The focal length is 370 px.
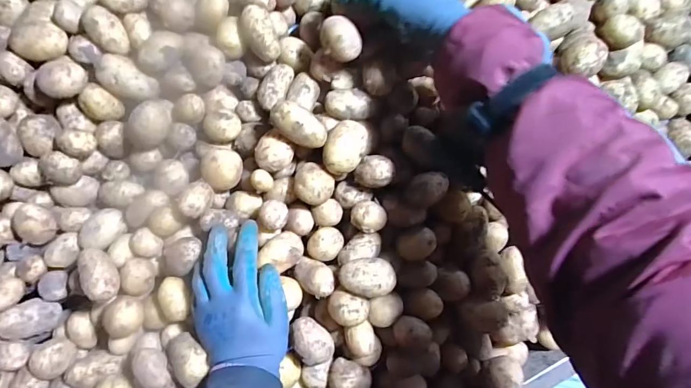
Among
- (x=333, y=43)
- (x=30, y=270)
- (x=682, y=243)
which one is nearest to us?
(x=682, y=243)

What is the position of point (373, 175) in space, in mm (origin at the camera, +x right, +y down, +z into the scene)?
(32, -21, 425)

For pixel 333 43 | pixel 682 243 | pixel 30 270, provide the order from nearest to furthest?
pixel 682 243 < pixel 333 43 < pixel 30 270

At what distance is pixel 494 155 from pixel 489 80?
0.062 meters

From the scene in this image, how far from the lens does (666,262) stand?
20.9 cm

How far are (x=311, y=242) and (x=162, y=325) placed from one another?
0.210m

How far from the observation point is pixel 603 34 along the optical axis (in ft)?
1.639

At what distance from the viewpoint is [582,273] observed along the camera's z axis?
0.820 ft

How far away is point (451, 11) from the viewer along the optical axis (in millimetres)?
342

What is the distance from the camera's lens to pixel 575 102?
0.274 meters

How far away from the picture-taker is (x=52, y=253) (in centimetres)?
45.0

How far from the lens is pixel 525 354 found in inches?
19.36

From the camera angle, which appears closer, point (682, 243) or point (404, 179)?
point (682, 243)

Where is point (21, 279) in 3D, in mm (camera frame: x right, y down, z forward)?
(-385, 102, 445)

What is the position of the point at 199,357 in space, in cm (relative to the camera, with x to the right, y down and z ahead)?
(-16.1, 18.0, 41.1)

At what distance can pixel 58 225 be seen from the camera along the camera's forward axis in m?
0.456

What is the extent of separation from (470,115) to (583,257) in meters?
0.143

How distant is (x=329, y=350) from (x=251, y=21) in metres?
0.386

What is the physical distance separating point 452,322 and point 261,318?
0.243 meters

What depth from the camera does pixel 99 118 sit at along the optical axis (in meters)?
0.445

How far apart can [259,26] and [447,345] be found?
0.455 meters

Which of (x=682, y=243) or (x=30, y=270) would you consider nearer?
(x=682, y=243)
